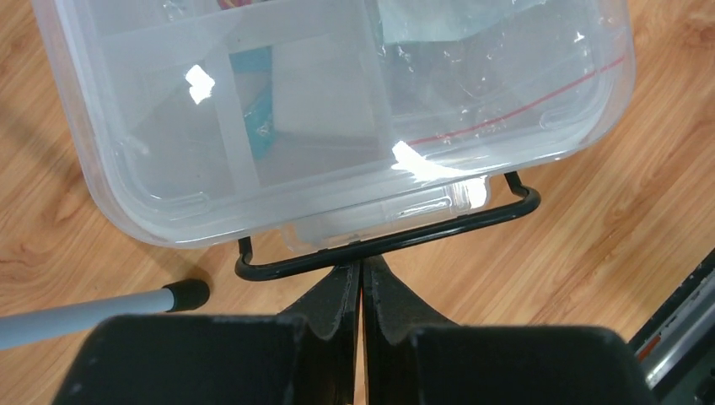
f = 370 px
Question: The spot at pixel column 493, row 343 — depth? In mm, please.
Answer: 33 millimeters.

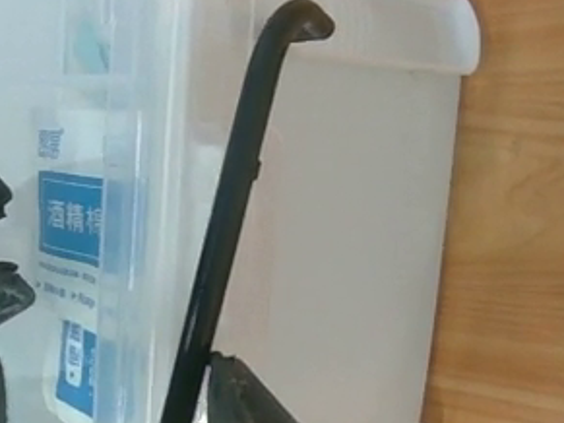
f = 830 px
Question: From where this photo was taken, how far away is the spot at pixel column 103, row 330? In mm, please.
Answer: 166 millimeters.

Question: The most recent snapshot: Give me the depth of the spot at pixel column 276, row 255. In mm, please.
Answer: 187 millimeters.

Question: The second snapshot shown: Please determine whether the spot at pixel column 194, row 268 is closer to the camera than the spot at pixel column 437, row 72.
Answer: Yes.

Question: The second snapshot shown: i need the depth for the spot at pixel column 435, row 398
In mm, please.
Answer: 263 millimeters.

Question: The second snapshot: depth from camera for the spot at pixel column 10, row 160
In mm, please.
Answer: 198 millimeters.

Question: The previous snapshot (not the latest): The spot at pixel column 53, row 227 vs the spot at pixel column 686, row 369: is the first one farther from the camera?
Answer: No.

